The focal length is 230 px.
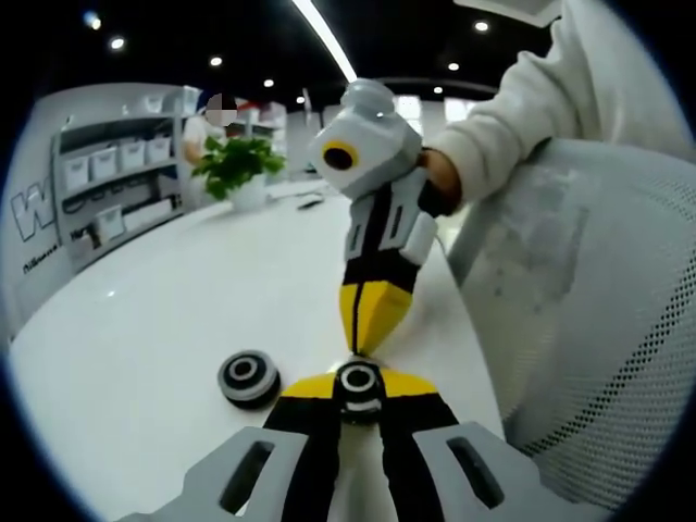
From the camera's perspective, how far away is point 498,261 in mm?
230

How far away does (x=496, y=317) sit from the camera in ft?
0.659

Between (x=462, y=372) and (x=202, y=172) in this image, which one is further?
(x=202, y=172)

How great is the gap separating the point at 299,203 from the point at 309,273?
551 mm

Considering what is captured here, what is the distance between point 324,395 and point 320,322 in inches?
4.56

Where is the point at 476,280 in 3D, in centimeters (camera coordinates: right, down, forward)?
(15.3, 1.6, 25.7)

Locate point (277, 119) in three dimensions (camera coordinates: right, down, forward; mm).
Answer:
(-1469, -2876, 3629)

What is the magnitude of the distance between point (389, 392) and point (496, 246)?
0.234 m

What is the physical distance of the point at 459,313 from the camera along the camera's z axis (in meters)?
0.195

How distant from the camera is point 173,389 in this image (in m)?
0.120

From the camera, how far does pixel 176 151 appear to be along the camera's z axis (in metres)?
1.596

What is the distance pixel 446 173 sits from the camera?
18.4 centimetres

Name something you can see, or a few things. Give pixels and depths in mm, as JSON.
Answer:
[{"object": "small silver metal wheel", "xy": [359, 378], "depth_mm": 117}]

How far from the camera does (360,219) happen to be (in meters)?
0.190

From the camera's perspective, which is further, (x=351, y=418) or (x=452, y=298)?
(x=452, y=298)

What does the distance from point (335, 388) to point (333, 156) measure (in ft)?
0.493

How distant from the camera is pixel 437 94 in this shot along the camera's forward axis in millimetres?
3928

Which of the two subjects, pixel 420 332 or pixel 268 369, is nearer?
pixel 268 369
